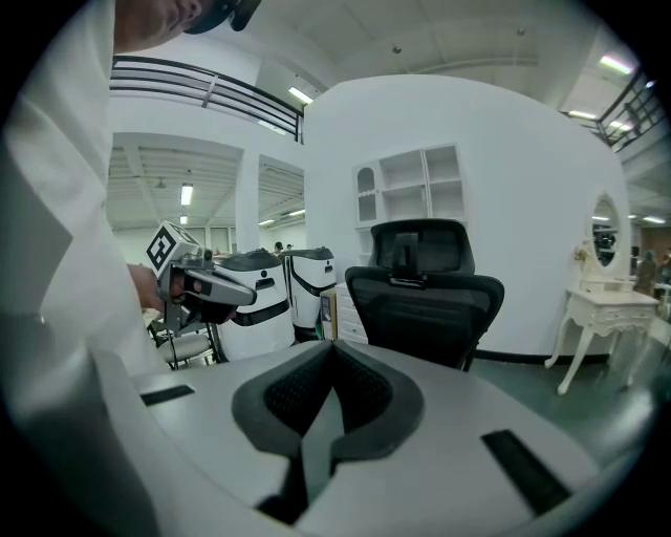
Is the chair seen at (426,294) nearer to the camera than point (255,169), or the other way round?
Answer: the chair seen at (426,294)
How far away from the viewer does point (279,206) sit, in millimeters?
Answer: 4551 mm
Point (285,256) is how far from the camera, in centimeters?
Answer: 163.9 cm
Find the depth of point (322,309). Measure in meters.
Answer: 1.409 m
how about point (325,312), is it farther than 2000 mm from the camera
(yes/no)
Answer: no
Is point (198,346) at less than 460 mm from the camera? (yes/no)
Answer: no
